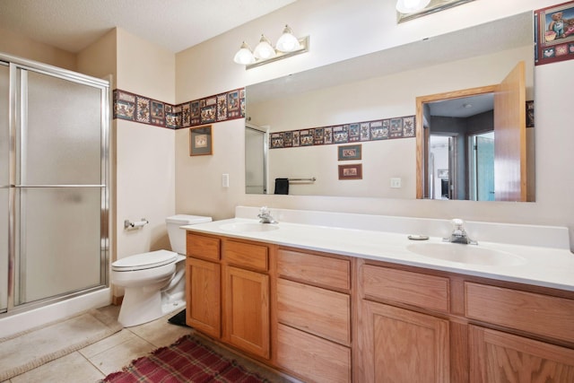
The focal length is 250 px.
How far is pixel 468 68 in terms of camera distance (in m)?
1.32

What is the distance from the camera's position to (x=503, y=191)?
50.0 inches

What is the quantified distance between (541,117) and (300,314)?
1471 mm

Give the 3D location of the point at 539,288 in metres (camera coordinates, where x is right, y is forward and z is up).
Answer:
(0.79, 0.80, -0.30)

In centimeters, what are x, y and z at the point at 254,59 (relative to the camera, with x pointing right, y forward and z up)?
(-26, 201, 104)

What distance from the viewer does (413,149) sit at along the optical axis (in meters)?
1.47

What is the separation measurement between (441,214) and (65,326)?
273 centimetres

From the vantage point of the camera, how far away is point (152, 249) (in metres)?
2.49

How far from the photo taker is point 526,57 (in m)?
1.22

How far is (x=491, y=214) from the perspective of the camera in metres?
1.30

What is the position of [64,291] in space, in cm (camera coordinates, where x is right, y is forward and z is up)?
(-184, 211, -83)

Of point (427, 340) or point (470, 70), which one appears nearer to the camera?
point (427, 340)

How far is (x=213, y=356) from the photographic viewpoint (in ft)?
5.21

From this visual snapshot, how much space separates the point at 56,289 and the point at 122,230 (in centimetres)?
64

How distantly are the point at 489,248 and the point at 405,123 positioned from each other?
0.77m

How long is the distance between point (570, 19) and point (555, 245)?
1012 mm

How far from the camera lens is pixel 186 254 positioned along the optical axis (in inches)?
69.8

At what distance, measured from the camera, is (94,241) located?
7.38 feet

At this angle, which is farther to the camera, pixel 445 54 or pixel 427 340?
pixel 445 54

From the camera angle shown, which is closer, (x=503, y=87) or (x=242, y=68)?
(x=503, y=87)

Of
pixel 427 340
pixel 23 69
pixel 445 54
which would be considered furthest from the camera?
pixel 23 69

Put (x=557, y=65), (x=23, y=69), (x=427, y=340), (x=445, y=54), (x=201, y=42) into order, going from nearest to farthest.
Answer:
(x=427, y=340), (x=557, y=65), (x=445, y=54), (x=23, y=69), (x=201, y=42)

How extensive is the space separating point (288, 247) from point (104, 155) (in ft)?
6.51
